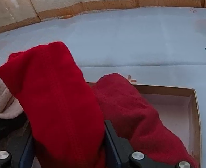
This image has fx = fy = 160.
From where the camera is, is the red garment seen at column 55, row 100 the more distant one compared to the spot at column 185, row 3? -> no
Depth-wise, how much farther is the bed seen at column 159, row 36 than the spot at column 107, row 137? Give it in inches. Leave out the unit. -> 7.7
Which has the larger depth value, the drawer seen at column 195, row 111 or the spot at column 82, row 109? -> drawer seen at column 195, row 111
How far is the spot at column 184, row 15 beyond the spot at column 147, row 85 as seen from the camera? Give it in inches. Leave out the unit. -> 5.7
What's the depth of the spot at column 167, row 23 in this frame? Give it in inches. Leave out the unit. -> 12.5
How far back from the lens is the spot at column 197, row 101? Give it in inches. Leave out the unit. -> 5.9
